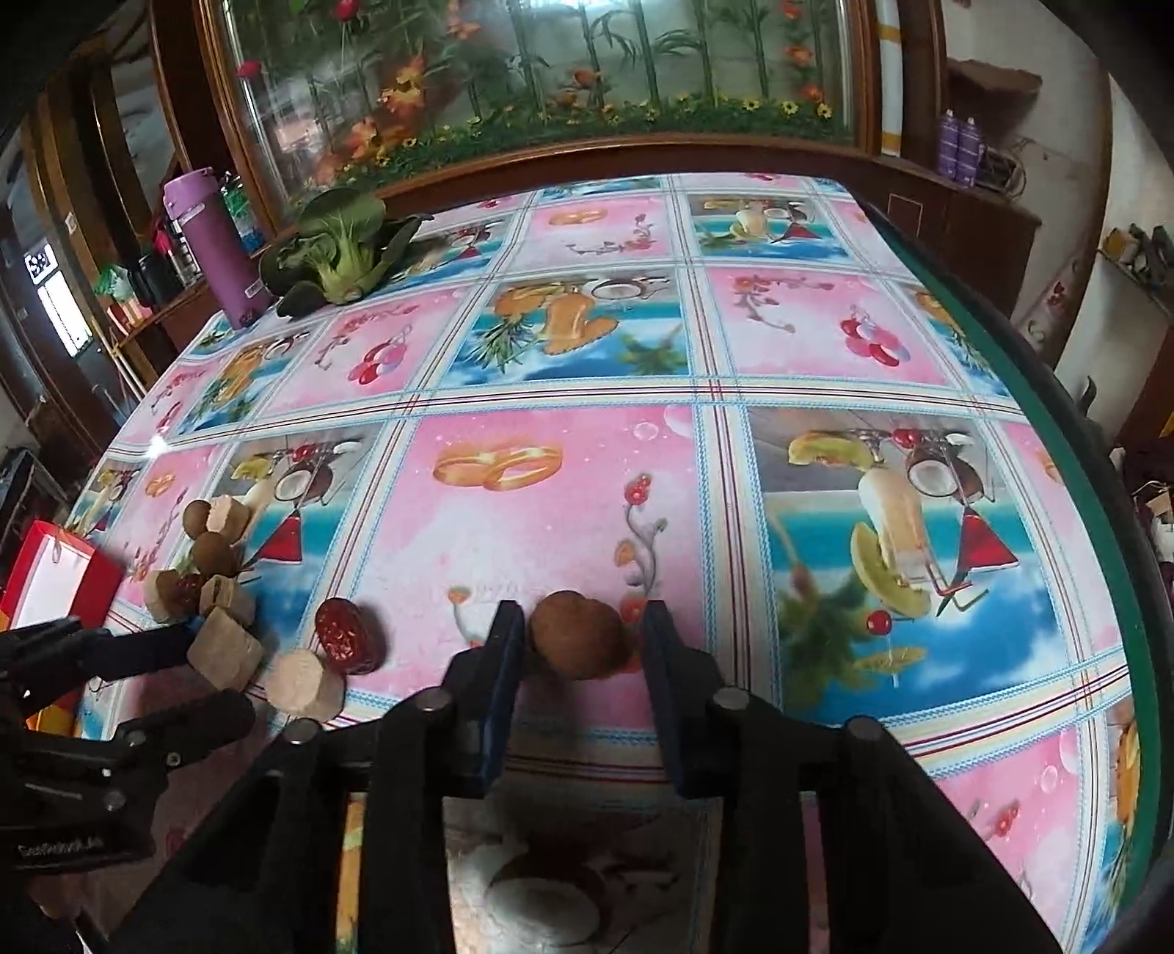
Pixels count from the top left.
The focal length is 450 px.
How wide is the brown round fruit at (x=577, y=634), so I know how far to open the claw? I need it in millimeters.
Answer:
24
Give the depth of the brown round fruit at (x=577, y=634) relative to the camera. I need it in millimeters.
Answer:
112
